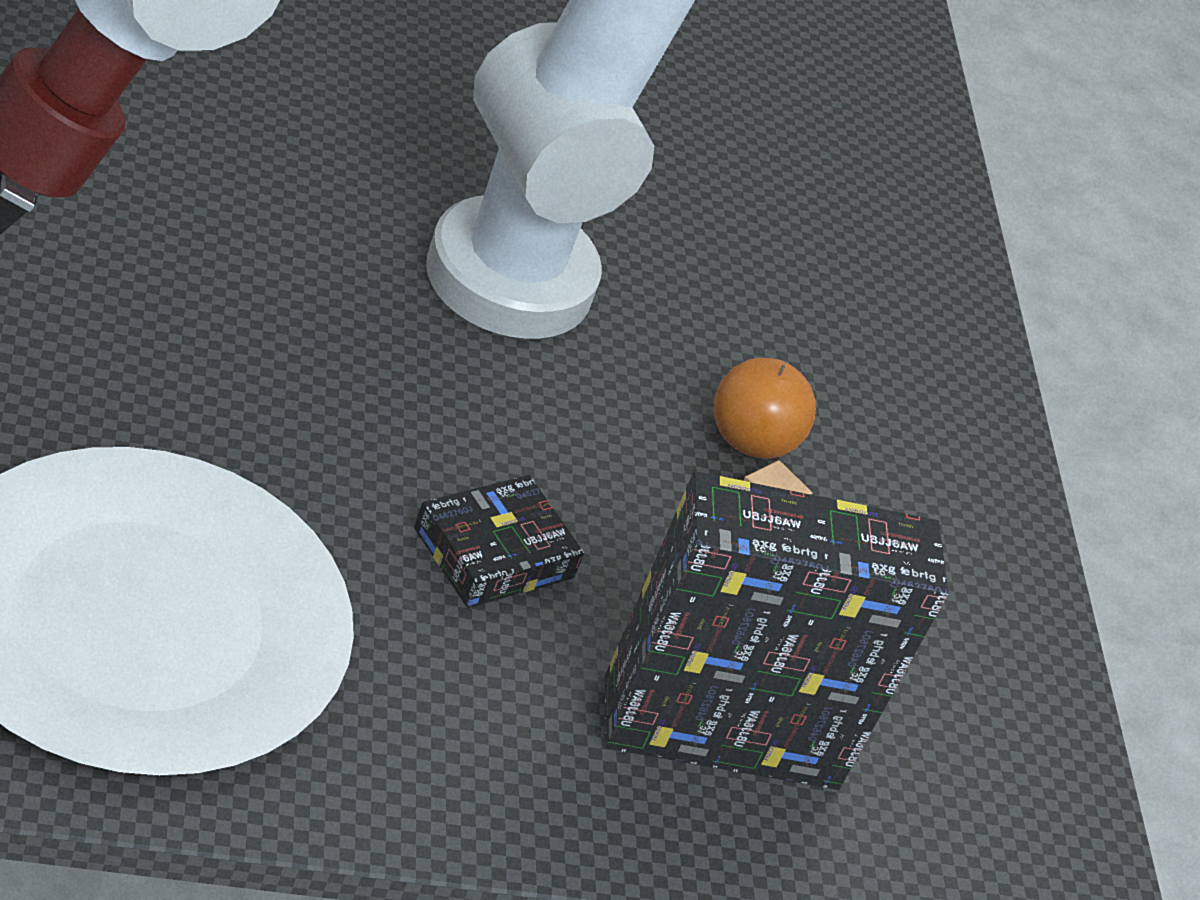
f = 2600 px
**what is distance of the plate at x=161, y=612 to the camera
[metres]**
1.62 metres

**The spot at x=1165, y=500 vs the spot at x=82, y=664: how much deeper into the scene is the first, in metres?**
1.73 metres

**What depth would a depth sensor at the camera report for the box at x=498, y=540, in metres?**
1.71 metres

**So how far away from us is the spot at x=1150, y=352 in this picture, in metres?**
3.52 metres

**How much is the distance from the box at x=498, y=540 to the plate at x=161, y=612, in metres?**
0.23 metres

**Say whether the spot at x=485, y=541 is located less than 1 metre from the camera that shot this.**
no

**In this picture, how far from the camera is the spot at x=311, y=675, in metres?**
1.61 metres

**Let me check the distance from the spot at x=863, y=588 to the spot at x=1165, y=500. [metres]**
1.85 metres

